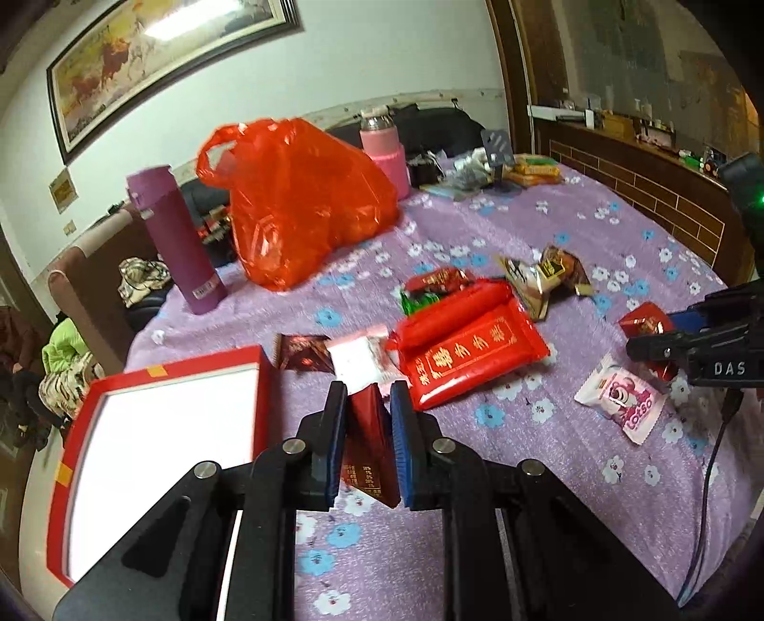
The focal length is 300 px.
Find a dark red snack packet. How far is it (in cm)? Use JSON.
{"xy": [298, 352], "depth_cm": 24.9}
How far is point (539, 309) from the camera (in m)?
0.238
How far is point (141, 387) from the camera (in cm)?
25.7
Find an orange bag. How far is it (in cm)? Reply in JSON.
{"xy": [309, 195], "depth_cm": 35.5}
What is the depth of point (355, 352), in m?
0.232
